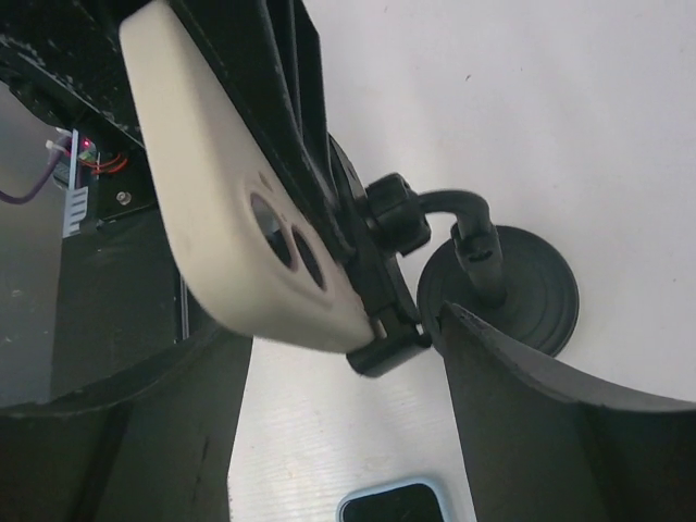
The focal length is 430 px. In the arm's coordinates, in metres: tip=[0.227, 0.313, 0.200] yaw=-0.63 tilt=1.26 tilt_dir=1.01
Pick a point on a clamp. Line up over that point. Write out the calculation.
Clamp: pixel (381, 332)
Going straight down, the gripper lands at: (345, 316)
Error right in the picture ≈ 0.015 m
Error up in the picture ≈ -0.009 m
Picture right, in the arm's axes = (cos(yaw), sin(yaw)) = (cos(-0.63), sin(-0.63)) = (0.808, -0.589)
Picture up, in the arm's axes = (-sin(yaw), cos(yaw)) = (0.589, 0.808)
Move = error right * picture right + error up * picture up = 0.015 * (0.808, -0.589) + (-0.009) * (0.589, 0.808) = (0.007, -0.016) m
Target = tip + move = (0.227, 0.313) + (0.007, -0.016) = (0.234, 0.297) m
Length of the move = sqrt(0.007^2 + (-0.016)^2) = 0.017 m
Lined up before moving (within 0.02 m)? 0.017 < 0.02, so yes
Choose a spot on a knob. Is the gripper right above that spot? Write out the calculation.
Knob: pixel (397, 207)
Going straight down, the gripper lands at: (345, 316)
Error right in the picture ≈ 0.023 m
Error up in the picture ≈ 0.028 m
Picture right, in the arm's axes = (cos(yaw), sin(yaw)) = (cos(-0.63), sin(-0.63)) = (0.808, -0.589)
Picture up, in the arm's axes = (-sin(yaw), cos(yaw)) = (0.589, 0.808)
Move = error right * picture right + error up * picture up = 0.023 * (0.808, -0.589) + 0.028 * (0.589, 0.808) = (0.035, 0.009) m
Target = tip + move = (0.227, 0.313) + (0.035, 0.009) = (0.262, 0.322) m
Length of the move = sqrt(0.035^2 + 0.009^2) = 0.036 m
Lined up (within 0.02 m)? 0.036 >= 0.02, so no
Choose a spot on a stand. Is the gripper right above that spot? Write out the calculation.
Stand: pixel (522, 294)
Going straight down, the gripper lands at: (345, 316)
Error right in the picture ≈ 0.092 m
Error up in the picture ≈ 0.055 m
Picture right, in the arm's axes = (cos(yaw), sin(yaw)) = (cos(-0.63), sin(-0.63)) = (0.808, -0.589)
Picture up, in the arm's axes = (-sin(yaw), cos(yaw)) = (0.589, 0.808)
Move = error right * picture right + error up * picture up = 0.092 * (0.808, -0.589) + 0.055 * (0.589, 0.808) = (0.107, -0.010) m
Target = tip + move = (0.227, 0.313) + (0.107, -0.010) = (0.334, 0.303) m
Length of the move = sqrt(0.107^2 + (-0.010)^2) = 0.107 m
Lined up (within 0.02 m)? 0.107 >= 0.02, so no
